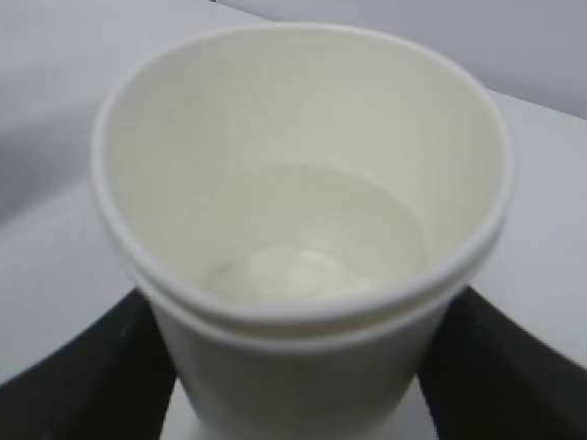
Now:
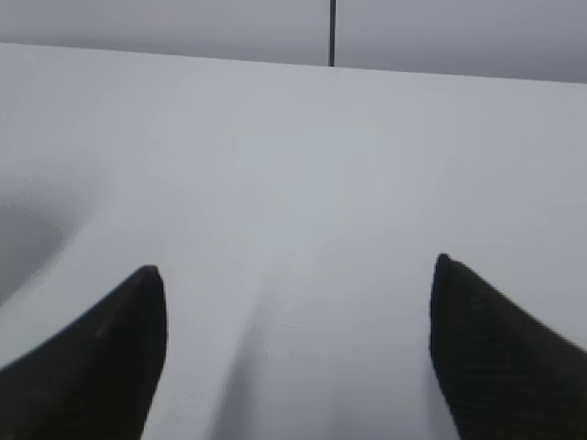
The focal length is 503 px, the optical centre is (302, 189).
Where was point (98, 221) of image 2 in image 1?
hidden
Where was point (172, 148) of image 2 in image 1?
[571, 229]
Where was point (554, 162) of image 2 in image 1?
out of view
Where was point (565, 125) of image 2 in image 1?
out of view
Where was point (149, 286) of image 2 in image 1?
on the gripper
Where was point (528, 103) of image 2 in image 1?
out of view
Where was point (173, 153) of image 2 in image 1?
[575, 238]
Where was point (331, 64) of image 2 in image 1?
out of view
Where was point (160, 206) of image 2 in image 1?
out of view
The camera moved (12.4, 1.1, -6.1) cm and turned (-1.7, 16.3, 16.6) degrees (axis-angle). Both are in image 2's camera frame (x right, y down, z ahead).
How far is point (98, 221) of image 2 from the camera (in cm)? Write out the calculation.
Match in image 1: hidden, so can't triangulate
Depth by eye ≈ 24.5 cm
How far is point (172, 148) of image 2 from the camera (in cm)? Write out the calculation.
Match in image 1: (571, 229)
Lens distortion: small
Without the rotation = (571, 229) rotated by (1.7, -16.3, -16.6) degrees = (407, 160)
Disparity in x = 407 - 172 = 235 px
Pixels from centre = 407 - 302 = 105 px
Depth = (focal length * move right - pixels from centre * move ahead) / disparity = (503 * 12.4 - 105 * (-6.1)) / 235 = (6237.2 - (-640.5)) / 235 = 6877.7 / 235 = 29.3 cm
